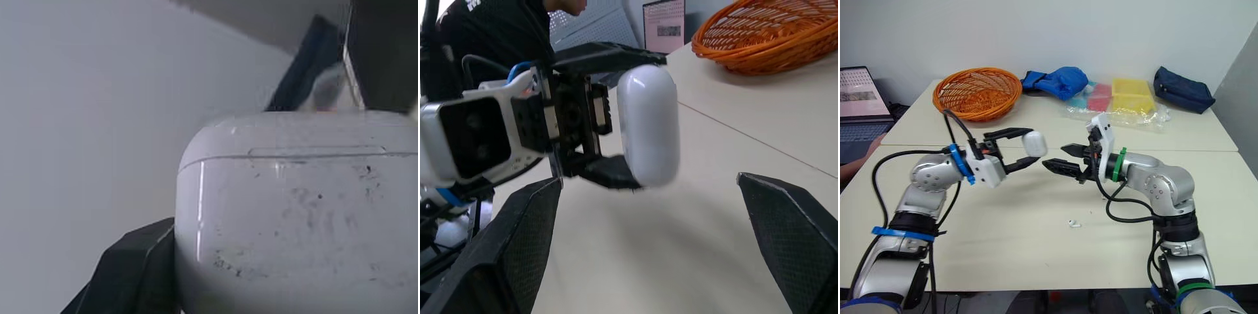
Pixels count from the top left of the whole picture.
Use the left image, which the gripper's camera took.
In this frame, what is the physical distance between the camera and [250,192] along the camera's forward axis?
3.45 inches

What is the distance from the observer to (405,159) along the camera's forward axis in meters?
0.087

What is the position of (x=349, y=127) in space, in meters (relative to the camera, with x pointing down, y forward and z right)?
(-0.005, 0.091, 0.026)

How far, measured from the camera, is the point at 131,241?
87mm

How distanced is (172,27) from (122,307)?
95.4 centimetres

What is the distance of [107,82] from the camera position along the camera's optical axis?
2.895 feet

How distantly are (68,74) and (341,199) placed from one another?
0.842 metres

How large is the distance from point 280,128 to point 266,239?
0.072 ft

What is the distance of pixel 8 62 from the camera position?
872 millimetres

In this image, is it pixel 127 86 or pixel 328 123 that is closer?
pixel 328 123

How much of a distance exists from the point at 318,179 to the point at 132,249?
3.3 cm

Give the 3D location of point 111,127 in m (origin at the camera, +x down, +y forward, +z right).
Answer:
(-0.046, 0.844, -0.155)

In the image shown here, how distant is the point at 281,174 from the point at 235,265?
0.018m

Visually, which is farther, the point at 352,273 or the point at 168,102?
the point at 168,102

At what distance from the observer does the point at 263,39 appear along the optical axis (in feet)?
3.388

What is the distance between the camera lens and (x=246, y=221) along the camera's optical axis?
8.5 centimetres

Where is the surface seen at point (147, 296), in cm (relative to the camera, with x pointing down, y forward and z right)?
(2.0, 7.2, -0.9)

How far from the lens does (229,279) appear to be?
0.083 metres

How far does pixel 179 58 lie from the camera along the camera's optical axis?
3.101 ft

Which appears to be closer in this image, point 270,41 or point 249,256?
point 249,256
